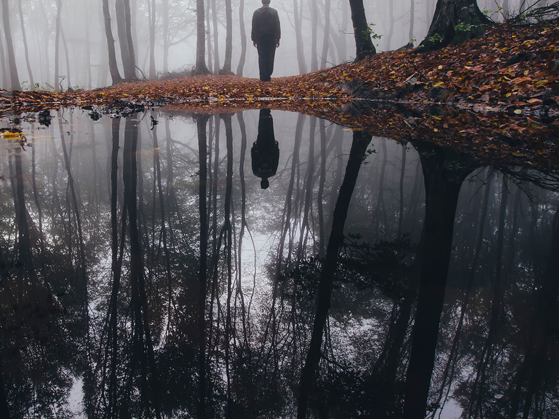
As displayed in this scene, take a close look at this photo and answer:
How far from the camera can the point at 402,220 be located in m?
1.94

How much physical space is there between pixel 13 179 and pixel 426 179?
2.24 meters

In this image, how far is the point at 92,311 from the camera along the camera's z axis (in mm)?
1073

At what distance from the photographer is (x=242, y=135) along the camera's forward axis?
3889mm

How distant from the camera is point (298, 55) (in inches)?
918

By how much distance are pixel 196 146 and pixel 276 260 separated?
2.09m

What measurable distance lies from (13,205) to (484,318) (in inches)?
69.9

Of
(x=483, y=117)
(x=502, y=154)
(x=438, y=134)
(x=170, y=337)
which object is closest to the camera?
(x=170, y=337)

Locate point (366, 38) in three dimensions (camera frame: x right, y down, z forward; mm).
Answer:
(1880, -3847, 9255)

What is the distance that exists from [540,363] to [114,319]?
984 mm

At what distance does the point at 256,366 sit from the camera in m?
0.95

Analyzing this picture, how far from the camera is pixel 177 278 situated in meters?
1.30

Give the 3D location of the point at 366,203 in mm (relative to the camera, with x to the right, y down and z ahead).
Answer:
(413, -42, 2134)

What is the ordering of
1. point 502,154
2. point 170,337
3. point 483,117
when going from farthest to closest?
point 483,117 → point 502,154 → point 170,337

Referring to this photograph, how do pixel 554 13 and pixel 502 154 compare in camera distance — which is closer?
pixel 502 154

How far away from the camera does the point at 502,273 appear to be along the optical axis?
147cm

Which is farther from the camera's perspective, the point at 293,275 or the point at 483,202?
the point at 483,202

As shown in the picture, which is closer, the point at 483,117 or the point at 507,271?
the point at 507,271

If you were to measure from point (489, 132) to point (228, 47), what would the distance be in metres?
15.0

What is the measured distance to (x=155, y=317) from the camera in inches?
42.0

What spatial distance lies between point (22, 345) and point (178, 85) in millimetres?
10889

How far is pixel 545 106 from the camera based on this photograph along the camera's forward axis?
4.47 metres

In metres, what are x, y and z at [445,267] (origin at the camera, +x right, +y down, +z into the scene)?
(0.54, 0.19, 1.51)
